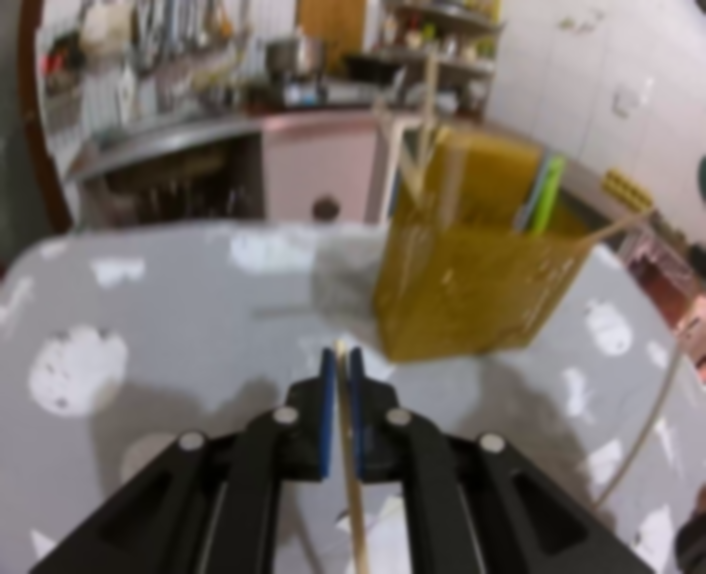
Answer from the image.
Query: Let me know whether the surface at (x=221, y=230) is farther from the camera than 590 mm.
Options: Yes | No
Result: No
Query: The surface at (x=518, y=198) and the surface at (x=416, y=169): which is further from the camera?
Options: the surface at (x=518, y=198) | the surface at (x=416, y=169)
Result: the surface at (x=518, y=198)
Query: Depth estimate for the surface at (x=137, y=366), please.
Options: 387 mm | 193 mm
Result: 193 mm
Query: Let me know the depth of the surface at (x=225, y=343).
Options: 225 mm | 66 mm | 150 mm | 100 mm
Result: 225 mm
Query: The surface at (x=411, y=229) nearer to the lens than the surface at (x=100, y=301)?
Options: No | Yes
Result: Yes
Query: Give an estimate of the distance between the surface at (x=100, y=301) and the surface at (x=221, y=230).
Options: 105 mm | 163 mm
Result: 163 mm
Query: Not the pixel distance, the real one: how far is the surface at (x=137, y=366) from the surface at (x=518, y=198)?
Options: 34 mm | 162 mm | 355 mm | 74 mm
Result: 355 mm
